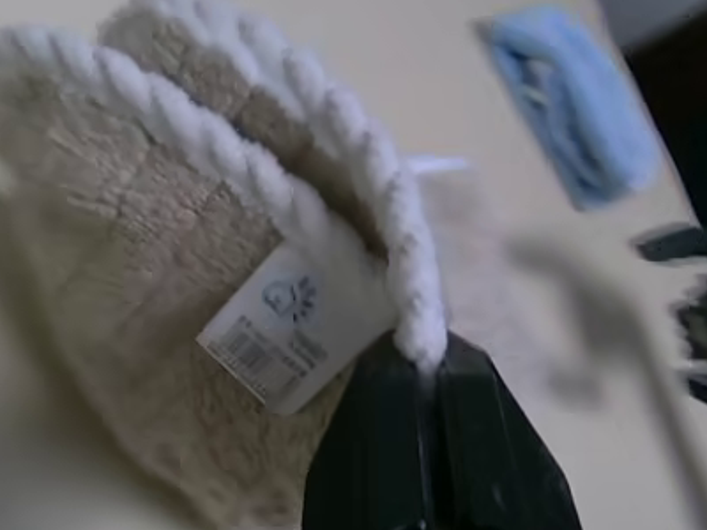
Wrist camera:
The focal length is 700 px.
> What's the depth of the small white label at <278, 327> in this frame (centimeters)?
The camera is 13.7 centimeters from the small white label at <278, 327>.
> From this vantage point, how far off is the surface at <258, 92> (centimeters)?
About 12.8 centimeters.
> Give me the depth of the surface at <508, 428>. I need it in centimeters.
9.0 centimeters or so.
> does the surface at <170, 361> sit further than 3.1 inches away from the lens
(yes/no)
Yes
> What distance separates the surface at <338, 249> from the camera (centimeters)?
About 12.7 centimeters.
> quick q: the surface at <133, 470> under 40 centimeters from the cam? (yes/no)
Yes
